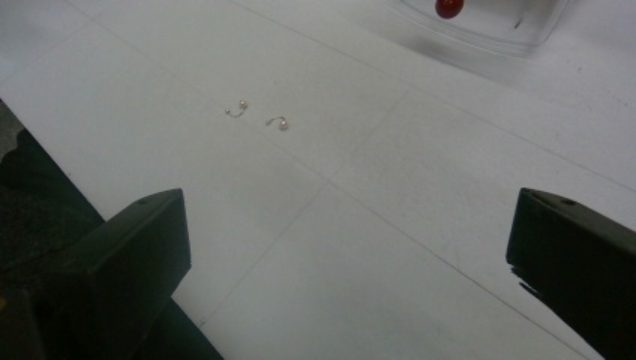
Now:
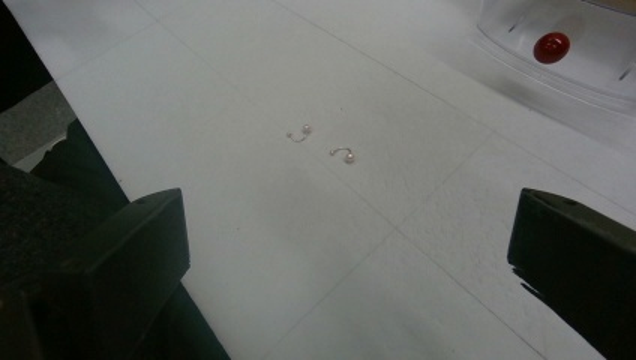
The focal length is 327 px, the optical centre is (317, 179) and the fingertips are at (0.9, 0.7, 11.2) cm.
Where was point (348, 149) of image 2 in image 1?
[281, 117]
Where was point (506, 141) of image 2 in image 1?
[422, 93]
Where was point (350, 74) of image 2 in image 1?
[280, 49]
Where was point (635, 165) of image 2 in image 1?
[530, 101]
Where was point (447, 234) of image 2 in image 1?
[374, 180]
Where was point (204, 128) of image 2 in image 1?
[147, 116]
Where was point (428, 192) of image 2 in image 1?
[355, 146]
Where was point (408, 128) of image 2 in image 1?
[335, 92]
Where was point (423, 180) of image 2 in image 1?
[351, 136]
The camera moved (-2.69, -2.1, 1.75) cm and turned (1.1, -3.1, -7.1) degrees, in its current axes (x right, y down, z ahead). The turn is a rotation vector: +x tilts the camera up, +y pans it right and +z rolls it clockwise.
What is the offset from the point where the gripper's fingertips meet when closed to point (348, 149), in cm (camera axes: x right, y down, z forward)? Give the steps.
Match in image 1: (281, 117)
Lens distortion: small
With the camera's turn undone = (281, 117) rotated by (-1.1, 3.1, 7.1) degrees = (306, 121)
Parallax in x = 306 - 348 = -42 px
Pixels from centre = 306 - 317 = -11 px
Depth = (focal length × move right - pixels from centre × move ahead) / parallax = (327 × (-2.69) - (-11) × 1.75) / (-42) = (-879.63 - (-19.25)) / (-42) = -860.38 / (-42) = 20.5 cm
Right of the camera = (x - centre x) × depth / focal length = (348 - 317) × 20.5 / 327 = 1.9 cm
Down from the camera = (y - centre y) × depth / focal length = (149 - 179) × 20.5 / 327 = -1.9 cm
From the fingertips = (right, down, depth) - fingertips = (1.9, -1.9, 20.5) - (0.9, 0.7, 11.2) = (1.0, -2.6, 9.3) cm
Would the fingertips close on that exact spot? no
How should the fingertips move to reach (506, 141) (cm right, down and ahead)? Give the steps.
Match in image 1: (422, 93)
Lens distortion: small
With the camera's turn undone = (422, 93) rotated by (-1.1, 3.1, 7.1) degrees = (451, 113)
Parallax in x = 451 - 506 = -55 px
Pixels from centre = 451 - 317 = 134 px
Depth = (focal length × move right - pixels from centre × move ahead) / parallax = (327 × (-2.69) - 134 × 1.75) / (-55) = (-879.63 - 234.5) / (-55) = -1114.13 / (-55) = 20.3 cm
Right of the camera = (x - centre x) × depth / focal length = (506 - 317) × 20.3 / 327 = 11.7 cm
Down from the camera = (y - centre y) × depth / focal length = (141 - 179) × 20.3 / 327 = -2.4 cm
From the fingertips = (right, down, depth) - fingertips = (11.7, -2.4, 20.3) - (0.9, 0.7, 11.2) = (10.8, -3.1, 9.1) cm
Would the fingertips close on that exact spot? no
